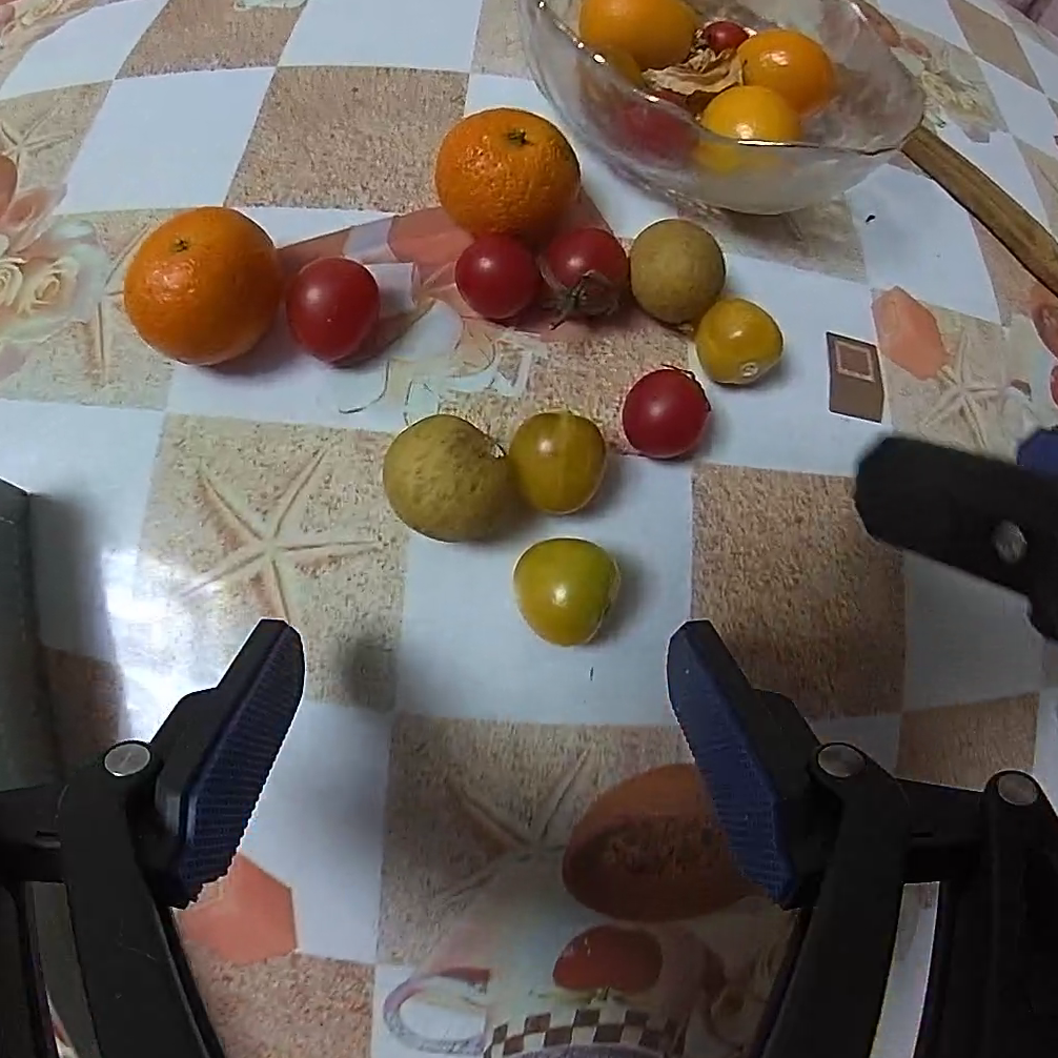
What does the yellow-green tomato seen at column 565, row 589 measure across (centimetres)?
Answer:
Looks like 2 cm.
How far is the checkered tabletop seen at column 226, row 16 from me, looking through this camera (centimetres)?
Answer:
Approximately 19 cm.
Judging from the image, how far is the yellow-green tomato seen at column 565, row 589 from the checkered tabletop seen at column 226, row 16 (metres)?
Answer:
Around 0.24 m.
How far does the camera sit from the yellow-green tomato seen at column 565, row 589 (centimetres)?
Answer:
Around 13 cm.
